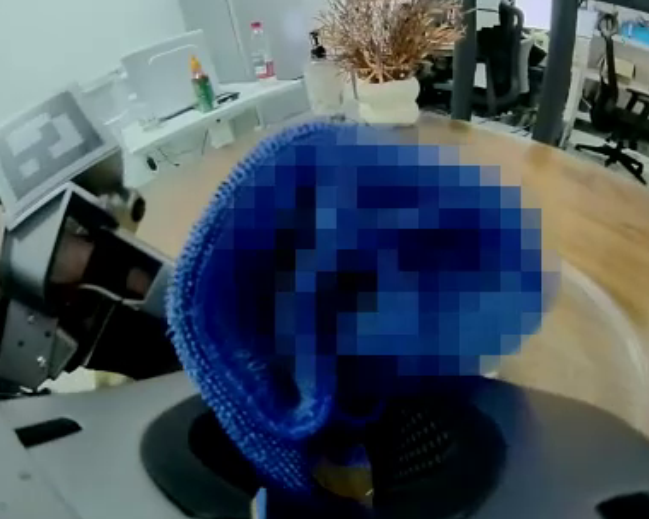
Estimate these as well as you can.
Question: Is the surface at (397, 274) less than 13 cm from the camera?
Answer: Yes.

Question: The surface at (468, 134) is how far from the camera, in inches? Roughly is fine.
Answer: 13 in.

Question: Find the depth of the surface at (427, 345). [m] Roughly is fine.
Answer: 0.07 m.

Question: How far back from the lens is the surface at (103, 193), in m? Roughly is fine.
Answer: 0.12 m.

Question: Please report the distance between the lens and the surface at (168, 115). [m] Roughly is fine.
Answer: 0.72 m.

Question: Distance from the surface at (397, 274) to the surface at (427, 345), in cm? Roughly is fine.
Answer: 2 cm.

